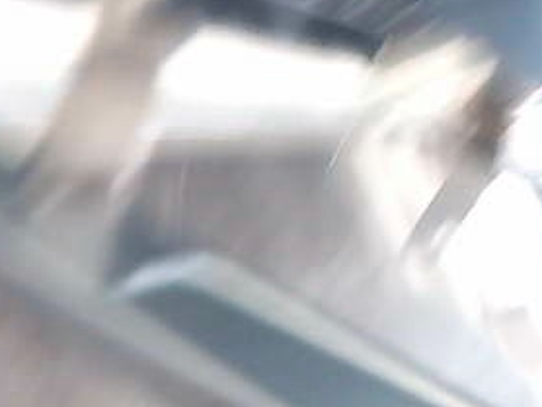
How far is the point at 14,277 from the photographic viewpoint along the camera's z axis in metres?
0.123

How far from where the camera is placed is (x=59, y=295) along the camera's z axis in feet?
0.361

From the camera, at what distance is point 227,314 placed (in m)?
0.102

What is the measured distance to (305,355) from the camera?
0.098 meters

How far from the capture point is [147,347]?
0.096m

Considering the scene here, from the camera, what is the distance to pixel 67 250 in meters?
0.129
